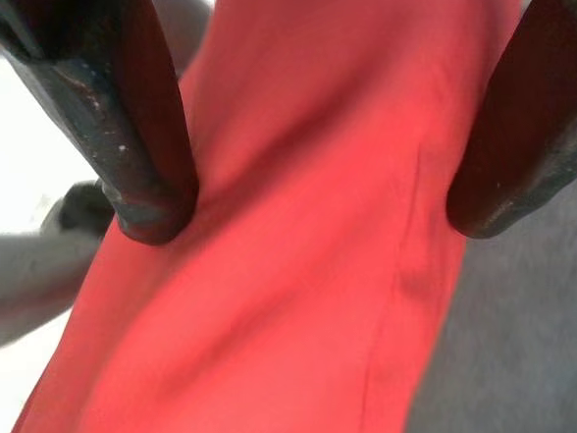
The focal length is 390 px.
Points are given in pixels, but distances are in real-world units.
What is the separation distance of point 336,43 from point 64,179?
0.830 meters

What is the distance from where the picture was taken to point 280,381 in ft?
0.239

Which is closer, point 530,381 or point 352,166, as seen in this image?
point 352,166

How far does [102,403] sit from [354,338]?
0.164 ft

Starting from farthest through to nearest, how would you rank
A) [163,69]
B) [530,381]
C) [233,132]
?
[530,381], [233,132], [163,69]

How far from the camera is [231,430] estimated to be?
70 mm

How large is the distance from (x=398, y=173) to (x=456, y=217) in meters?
0.019

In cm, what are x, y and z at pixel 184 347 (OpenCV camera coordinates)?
(-1.9, 2.4, 7.1)

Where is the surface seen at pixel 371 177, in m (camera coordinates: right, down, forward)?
(0.017, -0.008, 0.078)

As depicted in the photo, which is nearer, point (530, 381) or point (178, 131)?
point (178, 131)

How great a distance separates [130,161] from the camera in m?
0.062

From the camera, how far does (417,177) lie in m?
0.080

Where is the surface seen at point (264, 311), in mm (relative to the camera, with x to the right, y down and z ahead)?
(-5, 18, 74)

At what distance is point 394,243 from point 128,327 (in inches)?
2.27

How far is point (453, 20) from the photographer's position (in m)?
0.080

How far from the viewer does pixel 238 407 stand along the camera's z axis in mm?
71

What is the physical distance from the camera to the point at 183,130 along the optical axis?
73mm

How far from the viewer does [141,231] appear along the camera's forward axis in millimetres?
81

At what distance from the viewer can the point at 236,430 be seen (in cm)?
7.1

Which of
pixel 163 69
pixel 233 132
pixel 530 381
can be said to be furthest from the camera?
pixel 530 381

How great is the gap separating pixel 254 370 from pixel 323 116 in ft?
0.167
